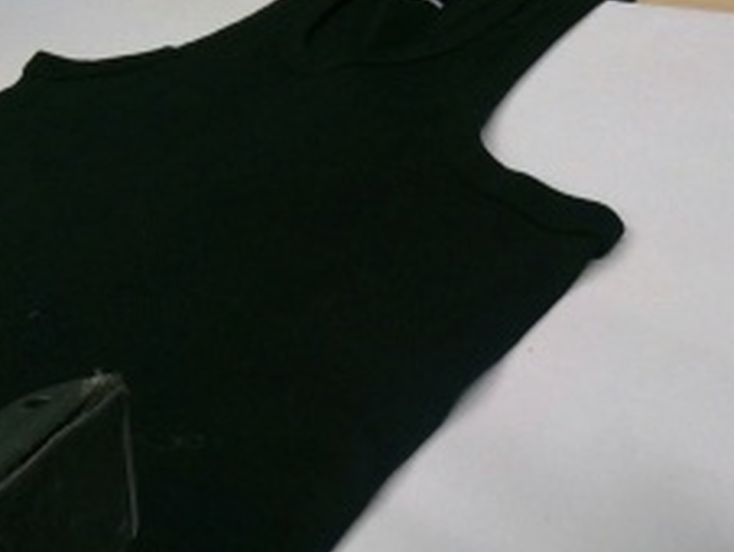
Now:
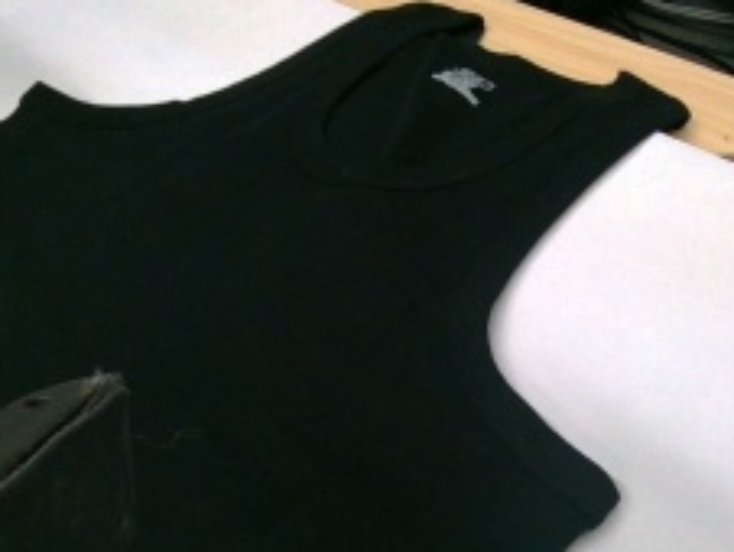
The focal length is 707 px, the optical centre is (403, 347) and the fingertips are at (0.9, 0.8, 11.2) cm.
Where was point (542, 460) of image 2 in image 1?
[547, 211]
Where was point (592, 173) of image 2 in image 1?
[557, 31]
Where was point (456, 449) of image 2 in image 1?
[467, 217]
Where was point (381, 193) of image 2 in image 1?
[365, 72]
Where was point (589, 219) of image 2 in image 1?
[561, 59]
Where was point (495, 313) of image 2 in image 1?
[486, 130]
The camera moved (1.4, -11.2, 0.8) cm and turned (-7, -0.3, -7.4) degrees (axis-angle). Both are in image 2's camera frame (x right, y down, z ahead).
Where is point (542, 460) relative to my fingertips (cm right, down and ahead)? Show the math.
In image 1: (547, 211)
Lens distortion: small
With the camera's turn undone = (547, 211) rotated by (7, 0.3, 7.4) degrees = (578, 140)
Disparity in y = 140 - 460 = -320 px
Pixels from centre = 140 - 347 = -207 px
Depth = (focal length × move down - pixels from centre × move ahead) / disparity = (707 × (-11.2) - (-207) × 0.8) / (-320) = (-7918.4 - (-165.6)) / (-320) = -7752.8 / (-320) = 24.2 cm
Right of the camera = (x - centre x) × depth / focal length = (542 - 403) × 24.2 / 707 = 4.8 cm
Down from the camera = (y - centre y) × depth / focal length = (460 - 347) × 24.2 / 707 = 3.9 cm
From the fingertips = (right, down, depth) - fingertips = (4.8, 3.9, 24.2) - (0.9, 0.8, 11.2) = (3.9, 3.1, 13.0) cm
Between the fingers? no
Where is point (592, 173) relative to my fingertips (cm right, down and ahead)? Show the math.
In image 1: (557, 31)
Lens distortion: small
With the camera's turn undone = (557, 31) rotated by (7, 0.3, 7.4) degrees = (619, -54)
Disparity in y = -54 - 173 = -227 px
Pixels from centre = -54 - 347 = -401 px
Depth = (focal length × move down - pixels from centre × move ahead) / disparity = (707 × (-11.2) - (-401) × 0.8) / (-227) = (-7918.4 - (-320.8)) / (-227) = -7597.6 / (-227) = 33.5 cm
Right of the camera = (x - centre x) × depth / focal length = (592 - 403) × 33.5 / 707 = 9.0 cm
Down from the camera = (y - centre y) × depth / focal length = (173 - 347) × 33.5 / 707 = -8.2 cm
From the fingertips = (right, down, depth) - fingertips = (9.0, -8.2, 33.5) - (0.9, 0.8, 11.2) = (8.1, -9.0, 22.3) cm
Between the fingers? no
